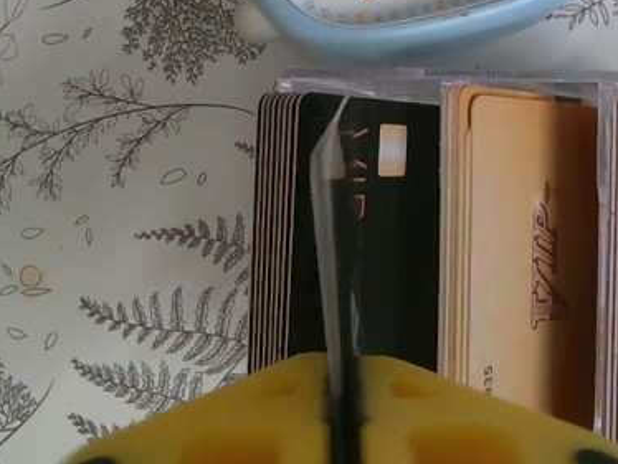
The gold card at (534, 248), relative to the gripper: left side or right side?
That's right.
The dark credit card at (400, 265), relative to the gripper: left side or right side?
That's right.
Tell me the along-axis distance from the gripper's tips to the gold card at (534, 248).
That'd be 5 centimetres.
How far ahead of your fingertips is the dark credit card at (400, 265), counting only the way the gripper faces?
Estimated 4 centimetres.
